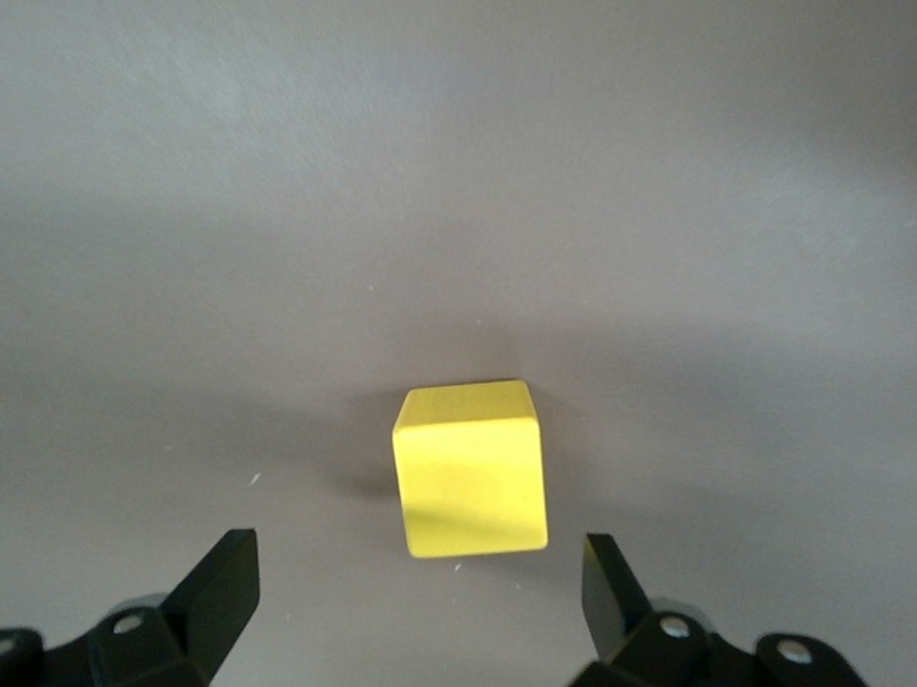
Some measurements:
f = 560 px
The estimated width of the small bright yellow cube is 49 mm.
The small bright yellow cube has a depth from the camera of 189 mm.
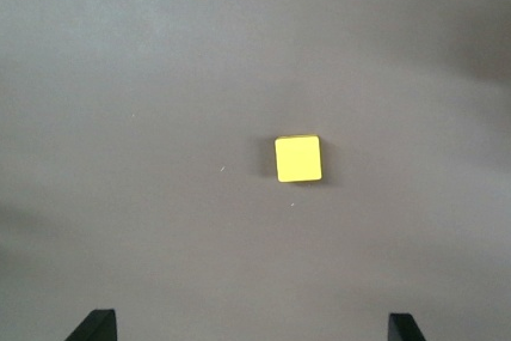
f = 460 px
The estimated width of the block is 54 mm.
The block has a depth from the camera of 527 mm.
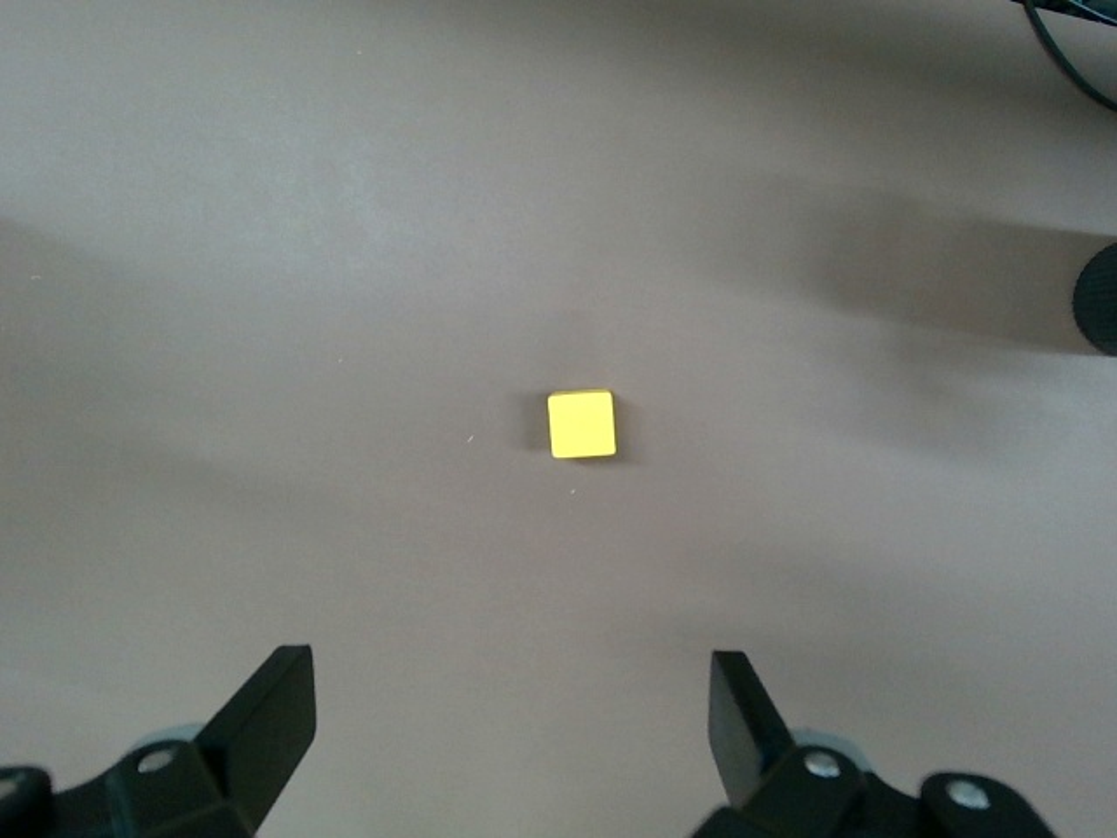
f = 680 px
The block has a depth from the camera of 526 mm.
